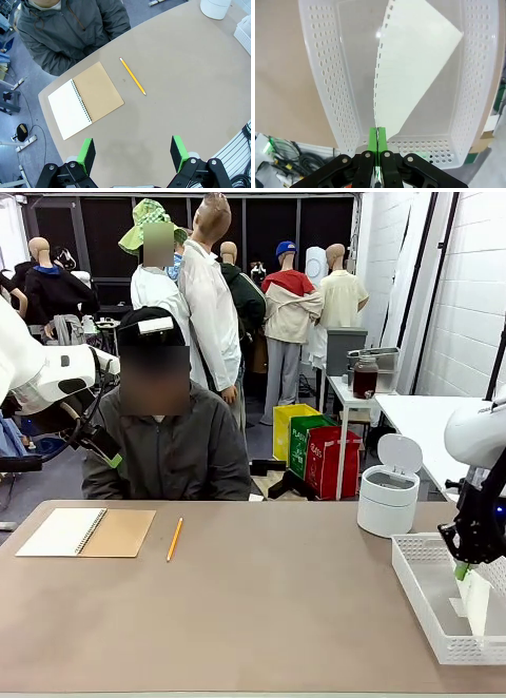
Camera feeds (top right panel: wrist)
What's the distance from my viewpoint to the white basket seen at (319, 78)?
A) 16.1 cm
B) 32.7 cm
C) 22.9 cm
A) 16.1 cm

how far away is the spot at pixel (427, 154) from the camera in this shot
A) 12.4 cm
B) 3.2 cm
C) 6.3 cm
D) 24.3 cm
D) 24.3 cm

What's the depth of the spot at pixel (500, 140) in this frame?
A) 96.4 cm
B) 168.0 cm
A) 96.4 cm

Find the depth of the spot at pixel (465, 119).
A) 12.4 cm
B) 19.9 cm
B) 19.9 cm

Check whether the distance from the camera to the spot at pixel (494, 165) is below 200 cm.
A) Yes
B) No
A) Yes

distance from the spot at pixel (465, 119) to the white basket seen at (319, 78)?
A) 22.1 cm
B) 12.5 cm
A) 22.1 cm

